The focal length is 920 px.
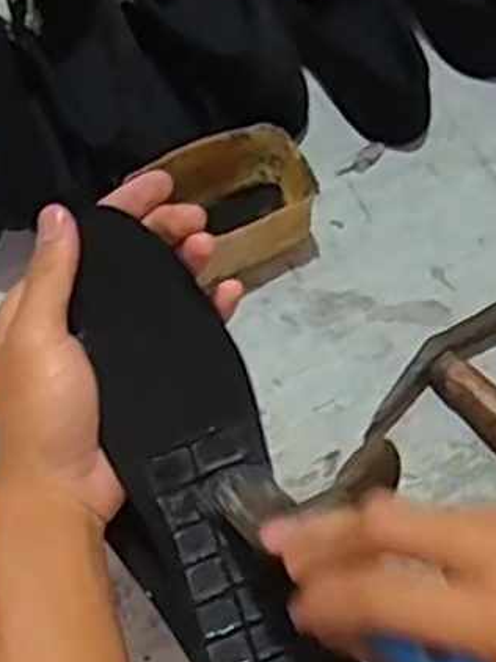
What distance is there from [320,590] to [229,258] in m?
0.37

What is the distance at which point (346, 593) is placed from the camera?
11.27 inches

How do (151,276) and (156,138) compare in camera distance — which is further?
(156,138)

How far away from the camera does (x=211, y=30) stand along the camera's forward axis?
2.207 ft

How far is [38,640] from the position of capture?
0.31m

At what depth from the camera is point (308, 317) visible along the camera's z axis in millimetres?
651

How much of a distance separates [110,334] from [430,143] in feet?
1.41

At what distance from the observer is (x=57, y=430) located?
34.2 cm

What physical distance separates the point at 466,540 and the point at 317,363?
1.172 ft

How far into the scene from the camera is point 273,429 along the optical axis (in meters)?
0.61

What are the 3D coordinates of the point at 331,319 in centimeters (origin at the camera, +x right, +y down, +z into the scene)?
(5.8, -0.7, 65.0)

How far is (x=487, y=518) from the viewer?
0.925 feet

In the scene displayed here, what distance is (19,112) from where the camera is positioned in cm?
63.7

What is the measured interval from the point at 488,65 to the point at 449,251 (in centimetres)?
16.7

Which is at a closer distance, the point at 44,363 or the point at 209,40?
the point at 44,363

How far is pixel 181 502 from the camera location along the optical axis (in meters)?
0.38

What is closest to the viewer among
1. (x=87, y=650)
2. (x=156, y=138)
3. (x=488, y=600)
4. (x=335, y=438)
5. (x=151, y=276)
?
(x=488, y=600)

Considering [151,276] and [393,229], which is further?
[393,229]

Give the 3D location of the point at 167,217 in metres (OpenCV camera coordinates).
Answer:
(-0.033, -0.045, 0.379)

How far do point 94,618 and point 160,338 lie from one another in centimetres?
12.3

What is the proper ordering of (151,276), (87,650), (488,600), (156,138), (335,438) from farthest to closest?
(156,138), (335,438), (151,276), (87,650), (488,600)

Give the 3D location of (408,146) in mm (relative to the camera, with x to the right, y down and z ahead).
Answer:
(122, -139, 733)

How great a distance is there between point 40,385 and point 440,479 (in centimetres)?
33.3
